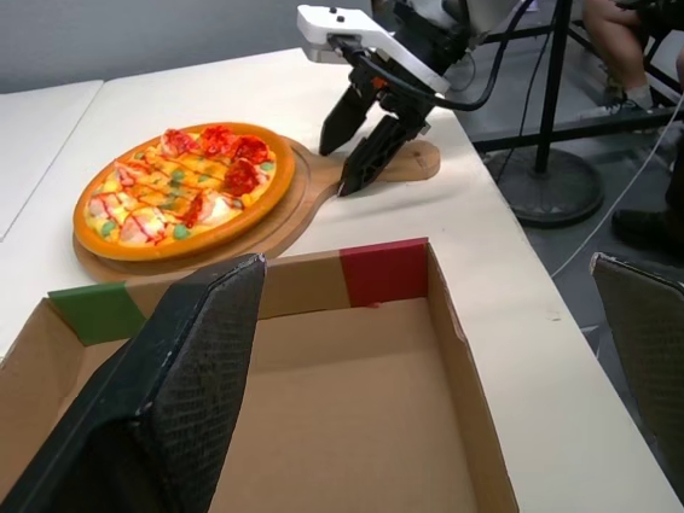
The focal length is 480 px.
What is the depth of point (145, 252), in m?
0.308
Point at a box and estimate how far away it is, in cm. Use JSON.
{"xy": [364, 417], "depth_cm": 23.7}
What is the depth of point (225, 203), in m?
0.332
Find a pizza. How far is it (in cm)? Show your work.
Position in the image: (181, 187)
Edge pixels: (81, 241), (279, 137)
Size in pixels = √((279 - 81)² + (241 - 137)²) = 224 px
Actual size ≈ 16.1 cm
Depth = focal length × actual size / size in pixels = 480 × 16.1 / 224 = 34.5 cm
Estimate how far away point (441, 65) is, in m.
0.342
